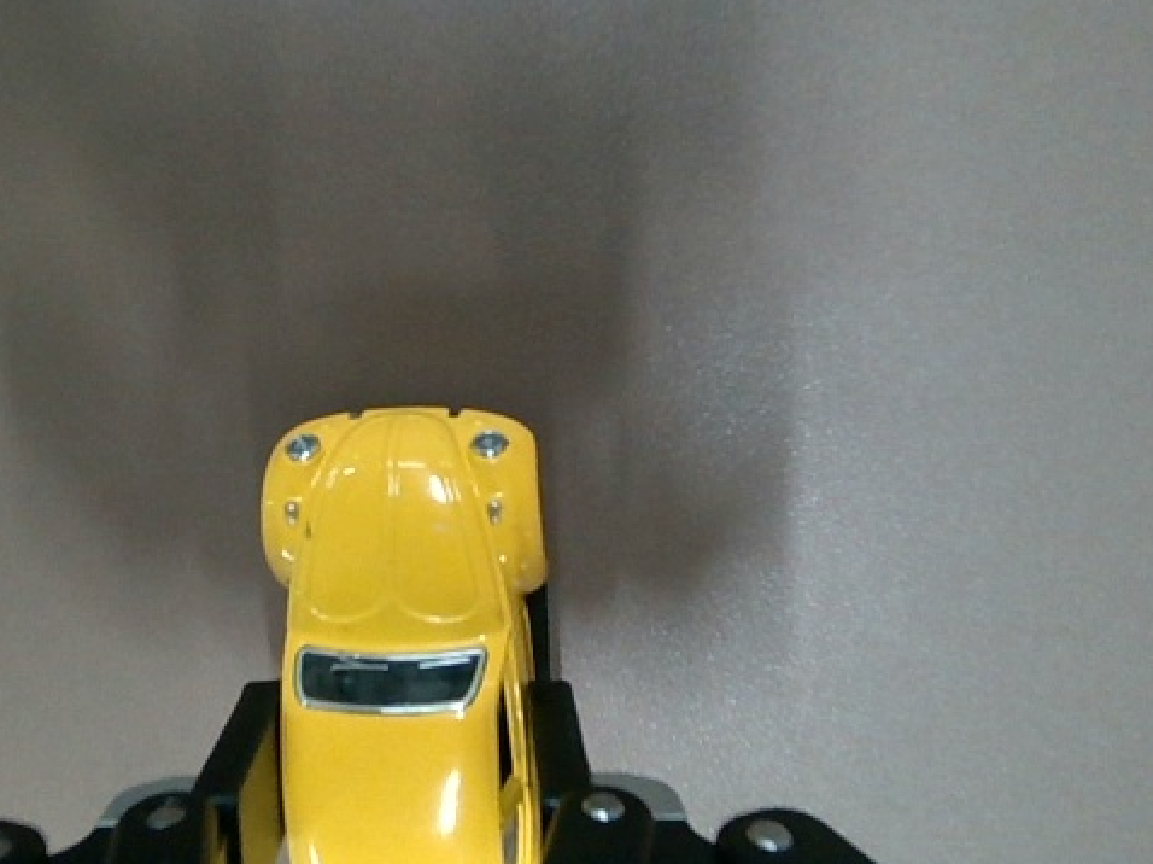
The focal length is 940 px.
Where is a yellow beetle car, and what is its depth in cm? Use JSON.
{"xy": [404, 549], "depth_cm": 13.9}
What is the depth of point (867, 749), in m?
0.166
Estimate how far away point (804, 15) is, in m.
0.150
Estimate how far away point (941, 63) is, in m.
0.148
